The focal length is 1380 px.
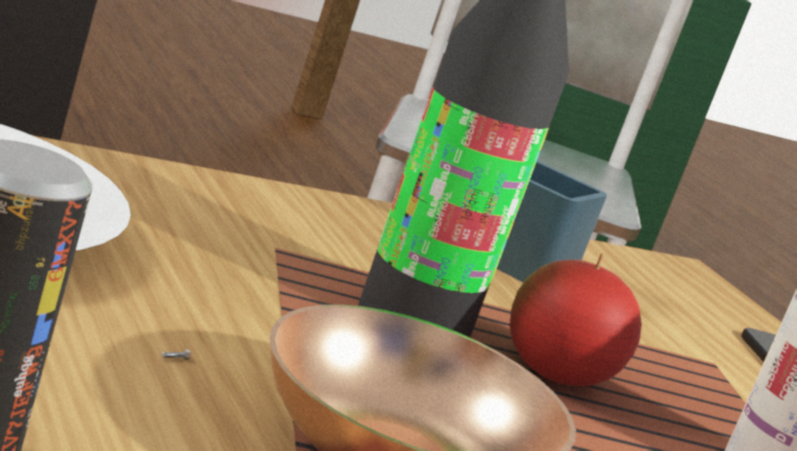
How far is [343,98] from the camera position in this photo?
4428 millimetres

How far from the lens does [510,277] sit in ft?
3.437

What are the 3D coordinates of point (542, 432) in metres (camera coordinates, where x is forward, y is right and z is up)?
(0.712, 0.074, -0.107)

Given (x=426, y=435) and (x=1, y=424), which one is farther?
(x=426, y=435)

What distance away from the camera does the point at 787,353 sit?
0.798 meters

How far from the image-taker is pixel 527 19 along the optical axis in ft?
2.651

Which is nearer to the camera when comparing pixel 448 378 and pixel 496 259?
pixel 448 378

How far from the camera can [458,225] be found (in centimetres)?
83.5

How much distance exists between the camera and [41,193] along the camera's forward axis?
519mm

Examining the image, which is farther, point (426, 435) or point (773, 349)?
point (773, 349)

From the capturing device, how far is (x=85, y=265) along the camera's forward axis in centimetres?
80.8

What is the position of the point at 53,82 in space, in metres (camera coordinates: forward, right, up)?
(2.691, -0.674, 0.280)

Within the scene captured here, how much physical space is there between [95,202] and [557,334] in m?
0.298

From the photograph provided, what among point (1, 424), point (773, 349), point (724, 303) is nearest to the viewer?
point (1, 424)

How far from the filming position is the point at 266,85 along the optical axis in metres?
4.256

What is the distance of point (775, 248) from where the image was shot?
4418 millimetres

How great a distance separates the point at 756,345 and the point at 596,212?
6.32 inches

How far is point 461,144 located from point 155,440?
0.277 m

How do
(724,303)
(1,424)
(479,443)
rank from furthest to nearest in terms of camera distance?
(724,303) → (479,443) → (1,424)

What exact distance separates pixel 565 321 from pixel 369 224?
0.263 meters

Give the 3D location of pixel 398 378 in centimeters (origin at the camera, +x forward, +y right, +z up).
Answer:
(75.4, 0.0, -8.3)

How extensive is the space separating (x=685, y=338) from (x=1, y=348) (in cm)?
63.2

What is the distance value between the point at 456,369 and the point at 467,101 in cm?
16.4
